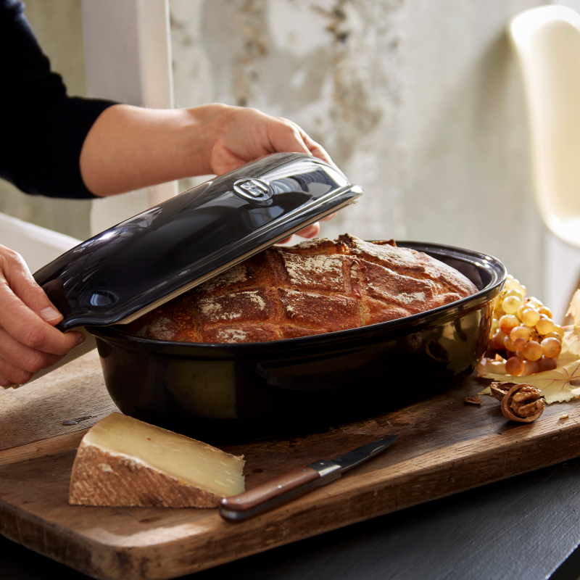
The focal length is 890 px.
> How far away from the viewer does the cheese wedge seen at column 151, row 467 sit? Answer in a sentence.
In camera coordinates, the cheese wedge seen at column 151, row 467 has a depth of 602 mm.
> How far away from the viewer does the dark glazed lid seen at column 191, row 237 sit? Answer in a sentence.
In camera coordinates, the dark glazed lid seen at column 191, row 237 has a depth of 657 mm.
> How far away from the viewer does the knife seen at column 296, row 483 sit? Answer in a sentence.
In camera coordinates, the knife seen at column 296, row 483 has a depth of 603 mm.
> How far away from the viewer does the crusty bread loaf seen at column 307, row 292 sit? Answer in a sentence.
In camera coordinates, the crusty bread loaf seen at column 307, row 292 has a depth of 706 mm.
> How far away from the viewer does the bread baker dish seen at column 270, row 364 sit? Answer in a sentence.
In camera coordinates, the bread baker dish seen at column 270, row 364 has a depth of 652 mm.
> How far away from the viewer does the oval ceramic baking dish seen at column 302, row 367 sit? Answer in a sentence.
In camera coordinates, the oval ceramic baking dish seen at column 302, row 367 has a depth of 659 mm.
